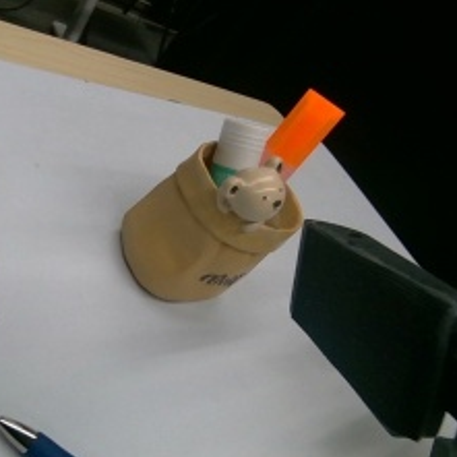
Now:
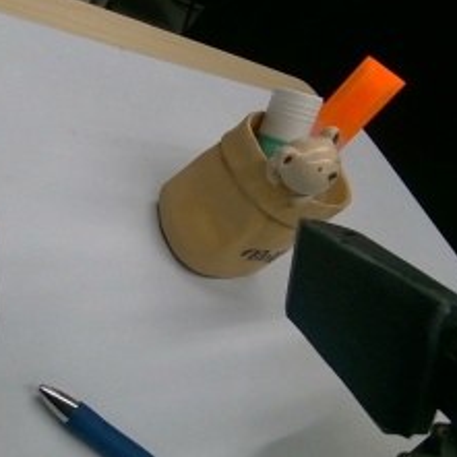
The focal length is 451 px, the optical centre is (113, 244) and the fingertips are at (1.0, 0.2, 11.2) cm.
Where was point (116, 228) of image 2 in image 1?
[78, 257]
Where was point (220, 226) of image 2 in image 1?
[177, 252]
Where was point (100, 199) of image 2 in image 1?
[62, 230]
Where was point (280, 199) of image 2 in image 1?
[231, 226]
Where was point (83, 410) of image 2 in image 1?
[43, 440]
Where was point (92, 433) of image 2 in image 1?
out of view
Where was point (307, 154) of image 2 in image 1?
[252, 183]
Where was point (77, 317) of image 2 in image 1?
[38, 347]
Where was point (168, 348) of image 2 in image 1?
[130, 374]
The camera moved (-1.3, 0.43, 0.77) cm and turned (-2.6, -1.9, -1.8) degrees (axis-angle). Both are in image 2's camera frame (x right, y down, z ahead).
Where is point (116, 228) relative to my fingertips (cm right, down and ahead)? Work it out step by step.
Match in image 1: (78, 257)
Lens distortion: small
Without the rotation = (78, 257) rotated by (2.6, 1.9, 1.8) degrees = (93, 236)
Parallax in x = 93 - 116 = -23 px
Pixels from centre = 93 - 113 = -20 px
Depth = (focal length * move right - pixels from centre * move ahead) / parallax = (451 * (-1.3) - (-20) * 0.77) / (-23) = (-586.3 - (-15.4)) / (-23) = -570.9 / (-23) = 24.8 cm
Right of the camera = (x - centre x) * depth / focal length = (116 - 113) * 24.8 / 451 = 0.2 cm
Down from the camera = (y - centre y) * depth / focal length = (228 - 244) * 24.8 / 451 = -0.9 cm
Offset = (right, down, depth) - fingertips = (0.2, -0.9, 24.8) - (1.0, 0.2, 11.2) = (-0.8, -1.1, 13.6) cm
Would closing now pinch that exact spot? no
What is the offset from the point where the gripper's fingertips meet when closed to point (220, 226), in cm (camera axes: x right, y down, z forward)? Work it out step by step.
Match in image 1: (177, 252)
Lens distortion: small
Without the rotation = (177, 252) rotated by (2.6, 1.9, 1.8) degrees = (192, 234)
Parallax in x = 192 - 220 = -28 px
Pixels from centre = 192 - 113 = 79 px
Depth = (focal length * move right - pixels from centre * move ahead) / parallax = (451 * (-1.3) - 79 * 0.77) / (-28) = (-586.3 - 60.83) / (-28) = -647.13 / (-28) = 23.1 cm
Right of the camera = (x - centre x) * depth / focal length = (220 - 113) * 23.1 / 451 = 5.5 cm
Down from the camera = (y - centre y) * depth / focal length = (226 - 244) * 23.1 / 451 = -0.9 cm
Offset = (right, down, depth) - fingertips = (5.5, -0.9, 23.1) - (1.0, 0.2, 11.2) = (4.5, -1.1, 11.9) cm
Would closing now pinch that exact spot? no
